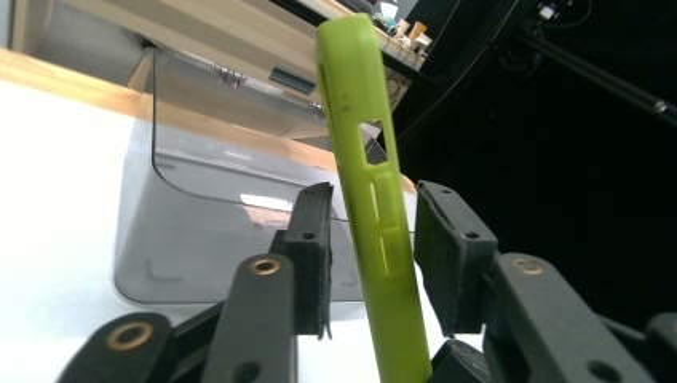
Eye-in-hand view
camera range gap the point at (251, 173) over the point at (179, 313): 16.3 centimetres
the point at (444, 16)/the point at (562, 174) closer to camera: the point at (562, 174)
the point at (178, 251) depth from viewpoint: 19.4 centimetres
